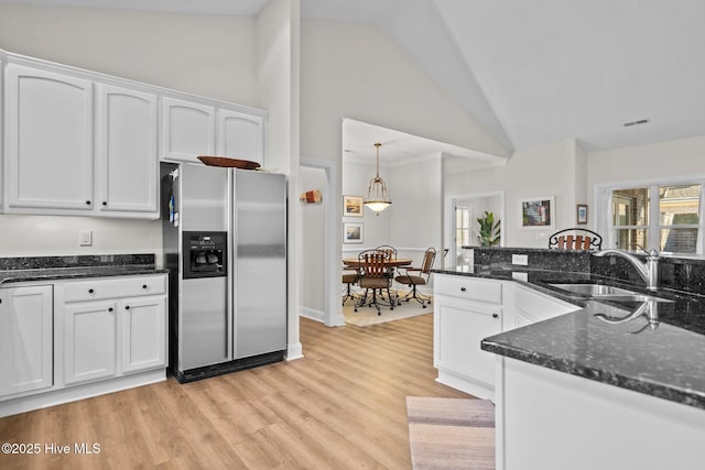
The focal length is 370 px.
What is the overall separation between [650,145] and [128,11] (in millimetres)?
6889

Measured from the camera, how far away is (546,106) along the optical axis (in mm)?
5328

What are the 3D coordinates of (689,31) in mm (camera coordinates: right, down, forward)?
(3341, -2023, 3695)

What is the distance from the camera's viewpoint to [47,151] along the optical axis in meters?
2.64

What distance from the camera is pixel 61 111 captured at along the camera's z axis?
2.69m

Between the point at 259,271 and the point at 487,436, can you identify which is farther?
the point at 259,271

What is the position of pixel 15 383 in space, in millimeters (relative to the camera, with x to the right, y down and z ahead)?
(-2133, 943, 2359)

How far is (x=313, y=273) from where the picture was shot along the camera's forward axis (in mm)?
5324

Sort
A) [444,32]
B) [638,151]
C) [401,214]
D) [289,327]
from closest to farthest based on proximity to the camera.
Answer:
1. [289,327]
2. [444,32]
3. [638,151]
4. [401,214]

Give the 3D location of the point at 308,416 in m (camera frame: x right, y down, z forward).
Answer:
(-0.28, 1.16, 2.38)

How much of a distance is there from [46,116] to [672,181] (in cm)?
733

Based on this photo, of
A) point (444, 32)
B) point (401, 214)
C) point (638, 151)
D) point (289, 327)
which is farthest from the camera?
point (401, 214)

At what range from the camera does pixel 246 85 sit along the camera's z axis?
3969mm

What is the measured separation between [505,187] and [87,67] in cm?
628

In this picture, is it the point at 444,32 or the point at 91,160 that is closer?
the point at 91,160

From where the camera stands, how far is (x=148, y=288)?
287 cm

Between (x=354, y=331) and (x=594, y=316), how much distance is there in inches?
136

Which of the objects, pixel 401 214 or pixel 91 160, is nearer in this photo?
pixel 91 160

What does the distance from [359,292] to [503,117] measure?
4129mm

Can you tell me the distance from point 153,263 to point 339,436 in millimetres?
2293

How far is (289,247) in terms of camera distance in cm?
355

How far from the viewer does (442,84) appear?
574cm

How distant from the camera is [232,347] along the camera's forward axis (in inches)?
124
